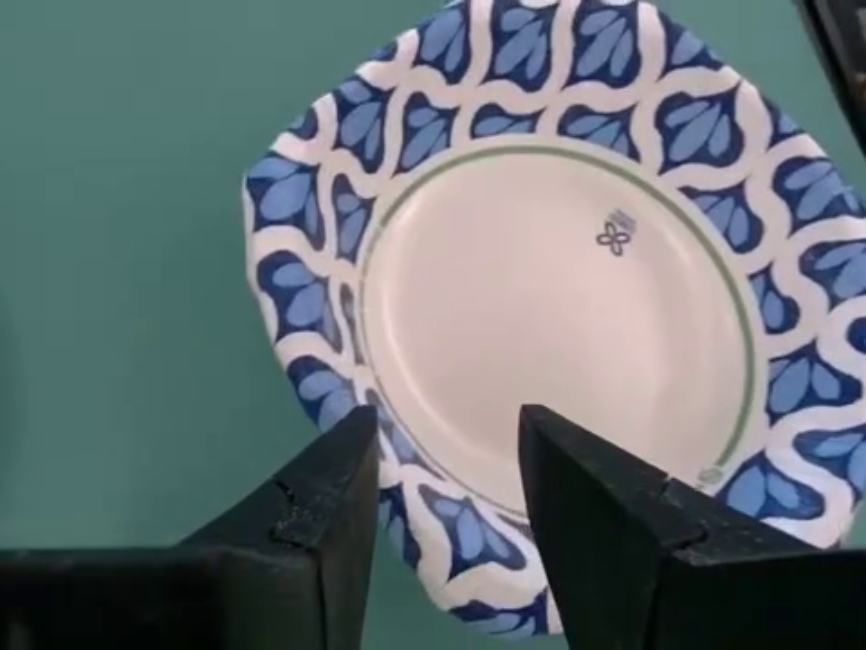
How far is the wide bowl at x=572, y=309 displaced sideways from the gripper fingers? Roughly is fine. -> Right 5 centimetres
Is the wide bowl at x=572, y=309 beyond where the jaws end up after a 4 centimetres advance along their pointing direction? -> Yes
